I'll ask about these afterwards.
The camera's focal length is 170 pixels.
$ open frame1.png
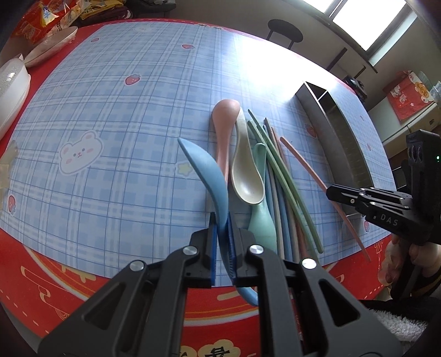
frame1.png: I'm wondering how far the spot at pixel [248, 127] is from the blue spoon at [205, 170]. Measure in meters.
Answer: 0.153
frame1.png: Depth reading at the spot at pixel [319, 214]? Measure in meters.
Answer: 0.213
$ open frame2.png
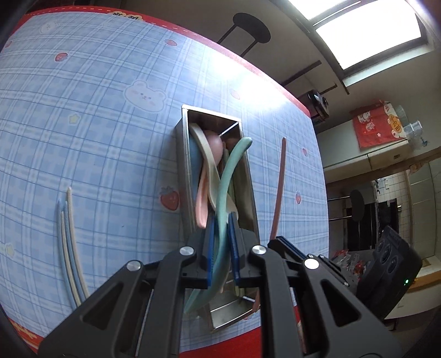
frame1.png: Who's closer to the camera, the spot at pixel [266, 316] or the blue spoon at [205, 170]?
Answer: spot at pixel [266, 316]
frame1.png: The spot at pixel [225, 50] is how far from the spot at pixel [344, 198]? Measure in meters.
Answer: 0.376
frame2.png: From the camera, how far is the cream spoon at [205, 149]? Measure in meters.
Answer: 0.214
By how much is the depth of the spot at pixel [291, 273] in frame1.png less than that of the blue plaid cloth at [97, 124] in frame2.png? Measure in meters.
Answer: 0.097
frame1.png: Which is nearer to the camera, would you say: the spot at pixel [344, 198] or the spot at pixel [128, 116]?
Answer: spot at pixel [344, 198]
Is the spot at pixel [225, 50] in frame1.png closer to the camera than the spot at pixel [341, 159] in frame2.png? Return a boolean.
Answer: True
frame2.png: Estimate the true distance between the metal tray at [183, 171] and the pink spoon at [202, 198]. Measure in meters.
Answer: 0.042
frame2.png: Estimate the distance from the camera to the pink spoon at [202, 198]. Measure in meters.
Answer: 0.210
